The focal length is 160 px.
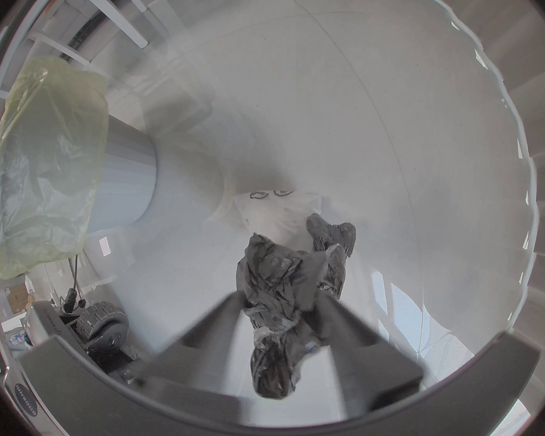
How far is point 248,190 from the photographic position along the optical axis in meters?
0.227

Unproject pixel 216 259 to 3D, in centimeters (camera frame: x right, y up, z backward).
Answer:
(-8.7, -6.4, -24.4)

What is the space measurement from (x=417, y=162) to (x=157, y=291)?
517mm

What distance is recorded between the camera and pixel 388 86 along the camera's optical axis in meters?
0.181

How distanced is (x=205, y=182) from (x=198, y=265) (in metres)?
0.133

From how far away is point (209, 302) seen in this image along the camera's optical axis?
0.253 meters

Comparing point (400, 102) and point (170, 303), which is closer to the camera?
point (400, 102)

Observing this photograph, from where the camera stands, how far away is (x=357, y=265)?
219 mm

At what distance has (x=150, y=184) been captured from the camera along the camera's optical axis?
0.227 m

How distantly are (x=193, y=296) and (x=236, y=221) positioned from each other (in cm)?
16.4

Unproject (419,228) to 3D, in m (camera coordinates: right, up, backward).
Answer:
(0.233, -0.019, -0.201)

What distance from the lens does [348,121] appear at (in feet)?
0.652

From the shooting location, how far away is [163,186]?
0.799ft

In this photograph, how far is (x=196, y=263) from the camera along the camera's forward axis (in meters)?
0.249

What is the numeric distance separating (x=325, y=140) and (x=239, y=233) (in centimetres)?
18.1

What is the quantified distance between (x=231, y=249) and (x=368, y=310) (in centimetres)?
24.4

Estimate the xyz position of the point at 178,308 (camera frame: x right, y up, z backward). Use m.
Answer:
(-0.181, -0.176, -0.265)

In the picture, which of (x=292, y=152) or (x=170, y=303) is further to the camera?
(x=170, y=303)

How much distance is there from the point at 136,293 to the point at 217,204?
0.963 feet

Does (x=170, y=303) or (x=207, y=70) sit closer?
(x=207, y=70)

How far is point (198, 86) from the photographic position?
0.218 m
